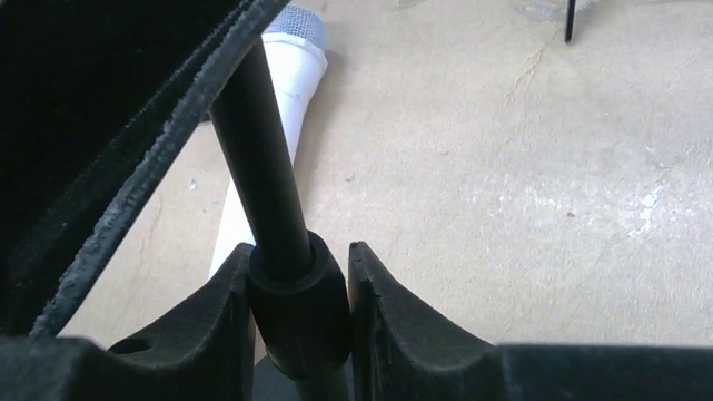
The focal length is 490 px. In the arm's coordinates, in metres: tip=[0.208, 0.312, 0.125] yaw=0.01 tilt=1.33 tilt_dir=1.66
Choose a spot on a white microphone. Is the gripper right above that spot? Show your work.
White microphone: pixel (293, 37)
Spot straight below the gripper: (380, 320)
Offset right in the picture ≈ -0.031 m
Offset up in the picture ≈ 0.155 m
Picture right, in the arm's axes = (cos(yaw), sin(yaw)) = (cos(0.01), sin(0.01)) = (1.000, 0.010)
Picture up, in the arm's axes = (-sin(yaw), cos(yaw)) = (-0.010, 1.000)
Move = offset right · picture right + offset up · picture up = -0.031 · (1.000, 0.010) + 0.155 · (-0.010, 1.000) = (-0.033, 0.155) m
New position = tip + move = (0.208, 0.312) + (-0.033, 0.155) = (0.175, 0.467) m
Length of the move = √((-0.033)² + 0.155²) = 0.158 m
Lined up (within 0.02 m)? 0.158 ≥ 0.02, so no
